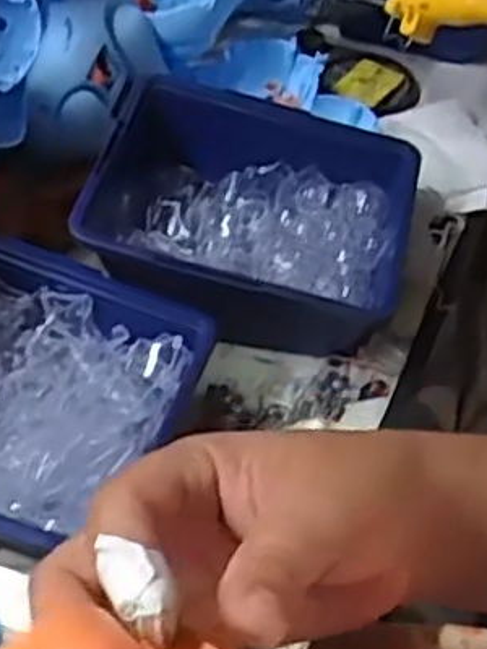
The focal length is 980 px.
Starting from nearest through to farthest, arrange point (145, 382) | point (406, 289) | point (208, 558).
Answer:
1. point (208, 558)
2. point (145, 382)
3. point (406, 289)

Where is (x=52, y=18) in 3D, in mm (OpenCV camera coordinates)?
(-109, -174, 570)

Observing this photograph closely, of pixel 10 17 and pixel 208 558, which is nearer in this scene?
pixel 208 558

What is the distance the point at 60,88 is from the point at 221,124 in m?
0.094

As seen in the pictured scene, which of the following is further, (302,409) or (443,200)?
(443,200)

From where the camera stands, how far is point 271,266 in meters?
0.518

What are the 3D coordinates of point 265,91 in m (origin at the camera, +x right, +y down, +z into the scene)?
(0.014, -0.153, 0.661)

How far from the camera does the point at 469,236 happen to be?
0.603 m

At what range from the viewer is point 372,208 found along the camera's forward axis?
55.8cm

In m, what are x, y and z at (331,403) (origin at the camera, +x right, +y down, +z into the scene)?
(0.046, 0.041, 0.509)

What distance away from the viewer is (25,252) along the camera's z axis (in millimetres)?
484

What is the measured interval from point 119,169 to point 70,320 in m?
0.131

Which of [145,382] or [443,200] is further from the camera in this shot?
[443,200]

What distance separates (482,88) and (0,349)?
399 millimetres

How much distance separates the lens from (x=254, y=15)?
75.6 cm

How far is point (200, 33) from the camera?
616mm

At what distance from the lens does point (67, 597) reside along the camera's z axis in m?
0.269

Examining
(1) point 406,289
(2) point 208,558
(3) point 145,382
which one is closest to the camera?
(2) point 208,558

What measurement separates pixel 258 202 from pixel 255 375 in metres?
0.111

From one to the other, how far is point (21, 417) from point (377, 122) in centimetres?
31.2

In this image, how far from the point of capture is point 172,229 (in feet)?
1.821

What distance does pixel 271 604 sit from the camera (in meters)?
0.234

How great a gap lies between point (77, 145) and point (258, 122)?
10.6 centimetres
